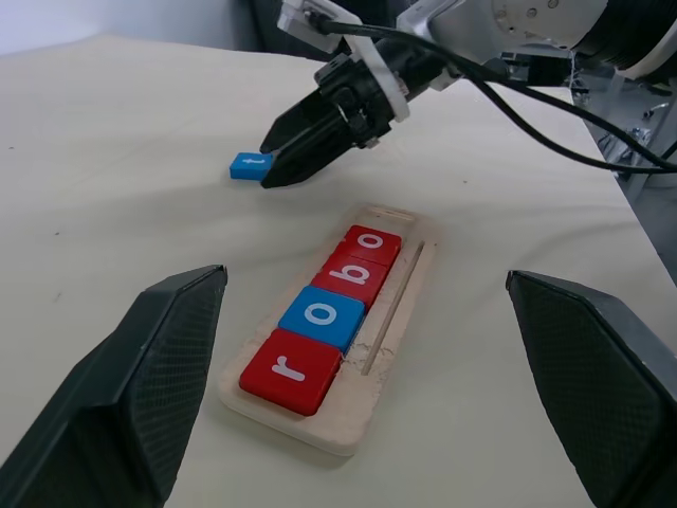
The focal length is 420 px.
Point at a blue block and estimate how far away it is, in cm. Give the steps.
Pixel: (325, 316)
Edges: (292, 303), (356, 329)
Apparent size = sqrt((356 - 292)^2 + (329 - 303)^2) = 69 px
True size ≈ 3.1 cm
Depth = focal length * true size / apparent size = 420 * 3.1 / 69 = 18.9 cm
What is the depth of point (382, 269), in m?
0.213
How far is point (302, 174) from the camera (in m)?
0.281
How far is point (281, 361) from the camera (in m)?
0.158
